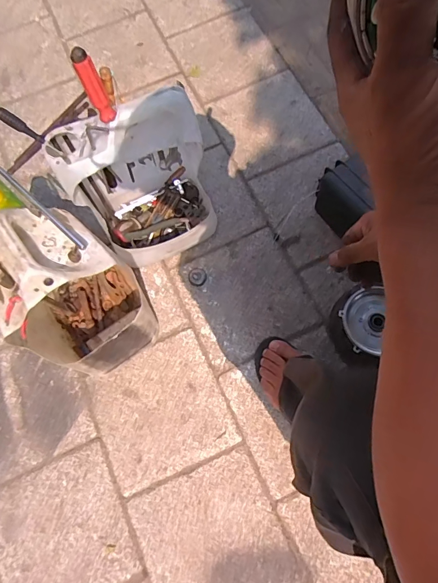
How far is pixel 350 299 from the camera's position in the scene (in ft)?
2.367

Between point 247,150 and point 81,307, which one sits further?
point 247,150

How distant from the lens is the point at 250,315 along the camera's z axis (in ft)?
2.661

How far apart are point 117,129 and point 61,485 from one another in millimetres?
635

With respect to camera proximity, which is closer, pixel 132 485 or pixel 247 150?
pixel 132 485

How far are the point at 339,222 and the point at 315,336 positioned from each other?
243mm

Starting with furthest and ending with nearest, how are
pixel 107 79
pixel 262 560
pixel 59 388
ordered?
1. pixel 59 388
2. pixel 262 560
3. pixel 107 79

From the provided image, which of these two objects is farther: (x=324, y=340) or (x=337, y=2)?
(x=324, y=340)

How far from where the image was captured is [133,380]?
779 mm

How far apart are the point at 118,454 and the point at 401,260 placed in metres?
0.681

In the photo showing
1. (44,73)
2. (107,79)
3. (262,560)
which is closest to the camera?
(107,79)

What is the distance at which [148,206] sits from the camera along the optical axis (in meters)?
0.869

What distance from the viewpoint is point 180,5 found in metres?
1.034

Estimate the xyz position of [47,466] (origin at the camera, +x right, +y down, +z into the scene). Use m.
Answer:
(-0.323, 0.330, 0.736)

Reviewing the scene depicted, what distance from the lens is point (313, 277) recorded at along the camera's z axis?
826 mm

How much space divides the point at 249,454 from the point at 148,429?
7.77 inches

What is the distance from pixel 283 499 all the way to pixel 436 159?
0.676 m

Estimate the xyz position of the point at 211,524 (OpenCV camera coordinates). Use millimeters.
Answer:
(-13, 418, 701)

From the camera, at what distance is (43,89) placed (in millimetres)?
995

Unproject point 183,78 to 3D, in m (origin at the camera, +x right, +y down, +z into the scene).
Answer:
(-0.087, -0.528, 0.965)

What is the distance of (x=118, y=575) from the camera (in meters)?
0.684

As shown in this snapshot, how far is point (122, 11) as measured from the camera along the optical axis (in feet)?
3.379

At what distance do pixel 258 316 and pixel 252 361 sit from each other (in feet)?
0.311
